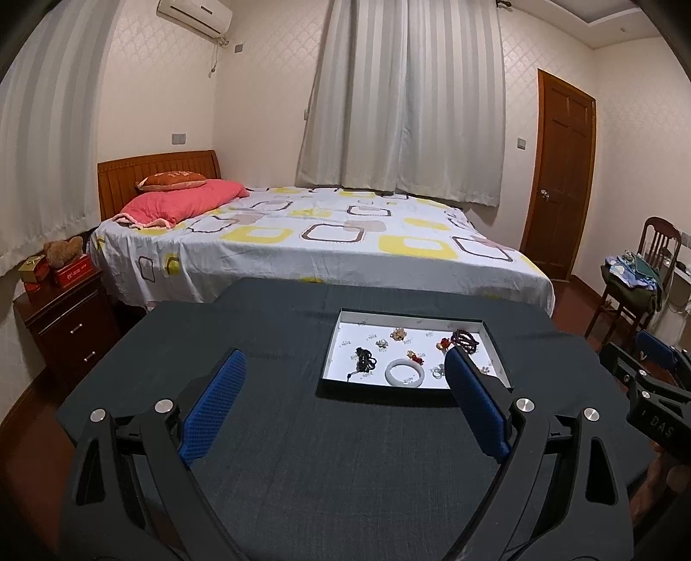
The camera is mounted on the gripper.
range the surface at (442, 123) to the surface at (226, 435) (feet): 7
Distance (the surface at (326, 441), the surface at (546, 272)) (feet): 9
the surface at (326, 441) depth estimate (feet): 1
the surface at (546, 272) depth value (feet): 7
distance camera to the surface at (472, 467) (feet): 1
